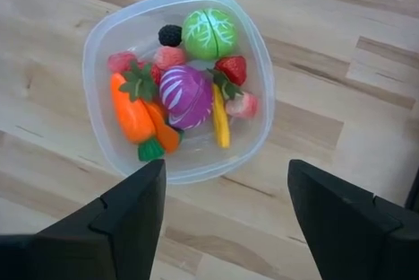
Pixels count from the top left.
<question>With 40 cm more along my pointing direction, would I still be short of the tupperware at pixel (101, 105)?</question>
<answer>no</answer>
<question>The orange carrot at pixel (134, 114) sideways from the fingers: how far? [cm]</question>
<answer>8.0 cm left</answer>
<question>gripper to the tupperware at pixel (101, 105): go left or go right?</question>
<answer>left</answer>
